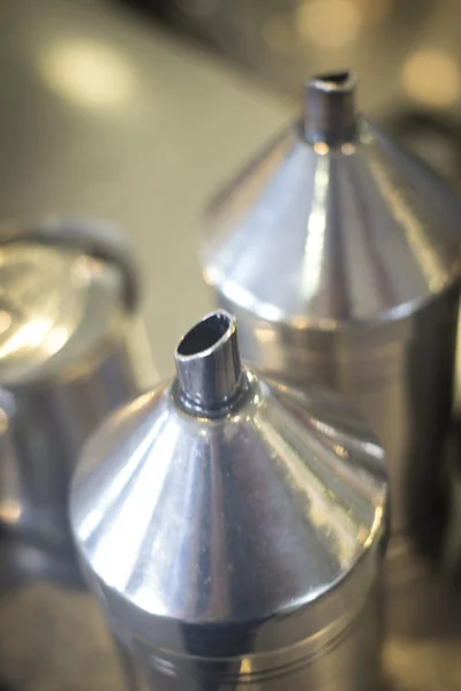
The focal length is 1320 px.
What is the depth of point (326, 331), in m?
0.37
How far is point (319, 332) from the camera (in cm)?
37.0
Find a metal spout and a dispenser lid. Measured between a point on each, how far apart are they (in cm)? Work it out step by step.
Metal spout: pixel (210, 362), depth ≈ 29.9 cm
Dispenser lid: pixel (229, 505), depth ≈ 30.7 cm
Gap across the image ≈ 3.4 cm
Depth gap = 30.7 - 29.9 = 0.8 cm
Total distance = √(gap across the image² + depth gap²) = √(3.4² + 0.8²) = 3.5 cm
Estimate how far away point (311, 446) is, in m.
0.32
